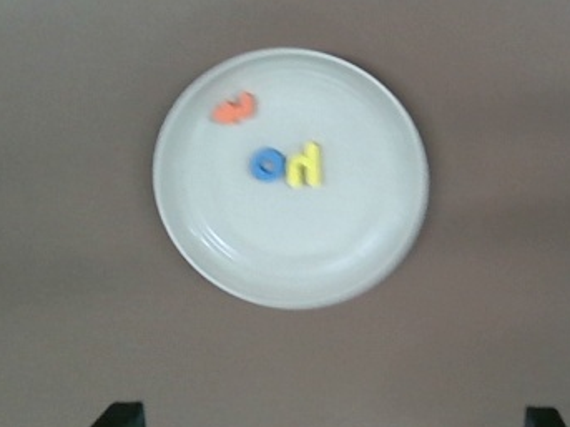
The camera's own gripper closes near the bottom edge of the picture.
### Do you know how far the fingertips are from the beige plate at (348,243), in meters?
0.348 meters

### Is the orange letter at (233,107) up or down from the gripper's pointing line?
up

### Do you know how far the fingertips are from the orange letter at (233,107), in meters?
0.340 meters

